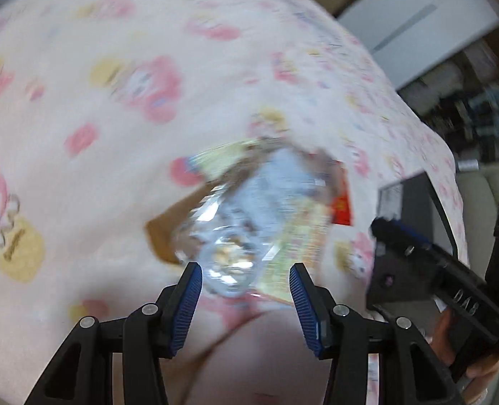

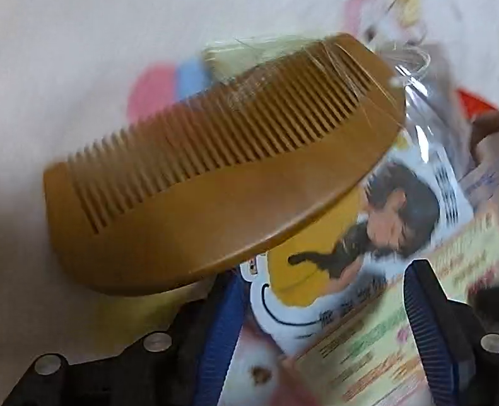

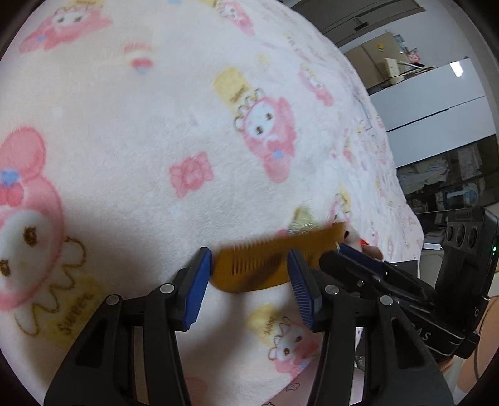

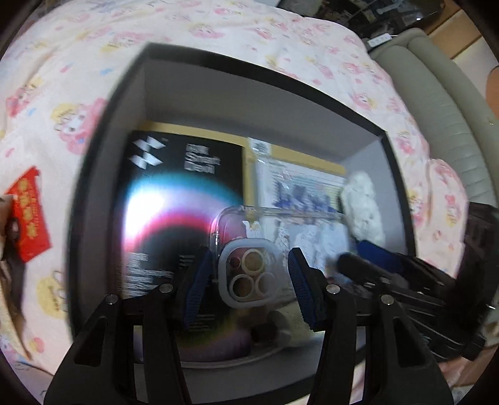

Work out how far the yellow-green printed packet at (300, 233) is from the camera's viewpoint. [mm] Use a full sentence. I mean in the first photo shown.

The depth of the yellow-green printed packet at (300, 233) is 198 mm.

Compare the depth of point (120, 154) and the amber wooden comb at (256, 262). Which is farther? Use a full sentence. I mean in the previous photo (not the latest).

Looking at point (120, 154) and the amber wooden comb at (256, 262), the one further back is the amber wooden comb at (256, 262).

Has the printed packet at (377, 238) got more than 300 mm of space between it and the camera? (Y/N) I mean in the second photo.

N

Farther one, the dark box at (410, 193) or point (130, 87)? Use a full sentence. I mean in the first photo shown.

Seen from the camera, of the dark box at (410, 193) and point (130, 87) the further one is the dark box at (410, 193).

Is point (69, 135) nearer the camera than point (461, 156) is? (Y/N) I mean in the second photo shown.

Y

